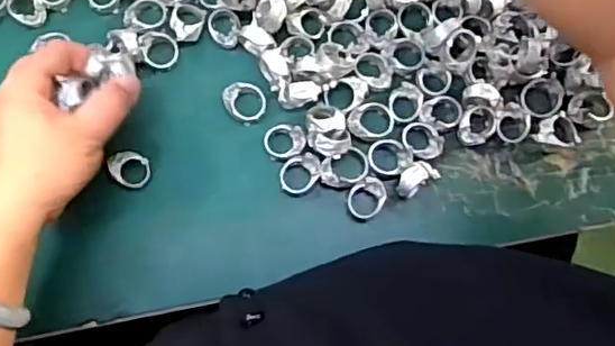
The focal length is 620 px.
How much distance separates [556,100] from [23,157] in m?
0.339

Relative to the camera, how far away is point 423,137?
42.3 centimetres

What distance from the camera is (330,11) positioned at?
1.398 feet

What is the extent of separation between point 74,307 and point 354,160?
0.679ft

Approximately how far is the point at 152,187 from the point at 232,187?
54 mm

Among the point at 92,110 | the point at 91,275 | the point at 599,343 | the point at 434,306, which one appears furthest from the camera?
the point at 91,275

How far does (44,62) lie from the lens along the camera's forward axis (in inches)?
14.09

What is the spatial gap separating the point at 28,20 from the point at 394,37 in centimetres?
25.8

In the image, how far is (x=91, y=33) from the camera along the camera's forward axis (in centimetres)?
44.7

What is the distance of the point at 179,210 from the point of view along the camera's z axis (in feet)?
1.355

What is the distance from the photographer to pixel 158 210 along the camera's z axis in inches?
16.21

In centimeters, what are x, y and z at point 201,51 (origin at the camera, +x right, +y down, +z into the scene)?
(-7.6, -8.6, 43.7)

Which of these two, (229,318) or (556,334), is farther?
(229,318)

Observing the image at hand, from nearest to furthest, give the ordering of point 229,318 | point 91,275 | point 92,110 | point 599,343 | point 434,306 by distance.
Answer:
point 599,343
point 434,306
point 229,318
point 92,110
point 91,275

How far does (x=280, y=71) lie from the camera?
16.46 inches

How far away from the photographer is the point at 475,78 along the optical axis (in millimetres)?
435

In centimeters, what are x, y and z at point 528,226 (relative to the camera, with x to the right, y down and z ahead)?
(14.5, 3.5, 42.0)

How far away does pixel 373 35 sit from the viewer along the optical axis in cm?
43.2

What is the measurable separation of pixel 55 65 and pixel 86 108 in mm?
37

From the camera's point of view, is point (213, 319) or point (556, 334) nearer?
point (556, 334)

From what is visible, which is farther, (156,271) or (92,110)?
(156,271)

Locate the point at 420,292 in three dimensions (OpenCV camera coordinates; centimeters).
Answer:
(4.6, 4.9, 25.9)

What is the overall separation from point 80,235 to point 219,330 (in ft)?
0.552
